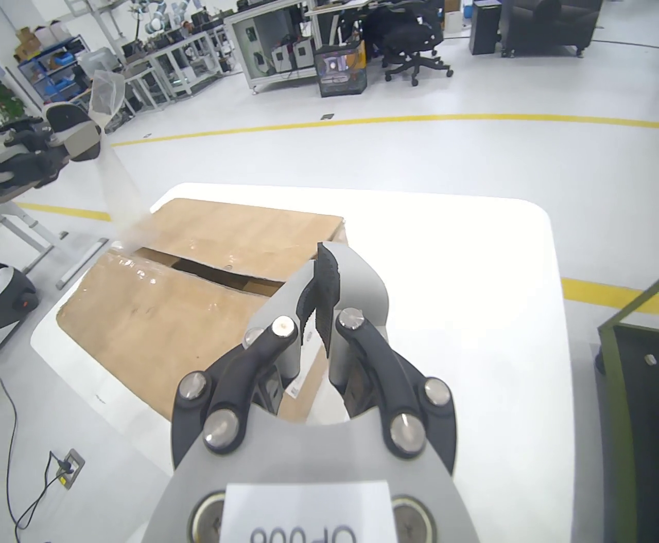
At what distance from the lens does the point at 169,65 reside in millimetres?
3800

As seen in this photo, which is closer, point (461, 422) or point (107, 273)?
point (461, 422)

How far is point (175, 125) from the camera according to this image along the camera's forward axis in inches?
126.68

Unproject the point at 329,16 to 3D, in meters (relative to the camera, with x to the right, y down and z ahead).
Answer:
(0.067, -2.469, 2.348)

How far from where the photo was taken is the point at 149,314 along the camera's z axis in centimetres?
25.0

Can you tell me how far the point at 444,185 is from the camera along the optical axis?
138.8 cm

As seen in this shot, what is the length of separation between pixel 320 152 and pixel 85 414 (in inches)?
80.74

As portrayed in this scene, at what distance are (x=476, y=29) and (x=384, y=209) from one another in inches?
129.81

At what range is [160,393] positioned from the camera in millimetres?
198

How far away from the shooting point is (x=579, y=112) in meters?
1.52

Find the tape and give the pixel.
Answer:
(110,169)

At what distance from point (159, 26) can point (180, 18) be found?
0.47m

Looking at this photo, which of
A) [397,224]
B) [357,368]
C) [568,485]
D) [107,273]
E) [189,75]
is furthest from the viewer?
[189,75]

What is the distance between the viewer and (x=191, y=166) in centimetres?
230.4

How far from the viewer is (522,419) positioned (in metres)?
0.25

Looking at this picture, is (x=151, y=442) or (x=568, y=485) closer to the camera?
(x=568, y=485)

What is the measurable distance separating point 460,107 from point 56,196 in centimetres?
439.2

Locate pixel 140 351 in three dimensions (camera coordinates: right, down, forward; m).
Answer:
(-0.173, 0.086, 0.228)
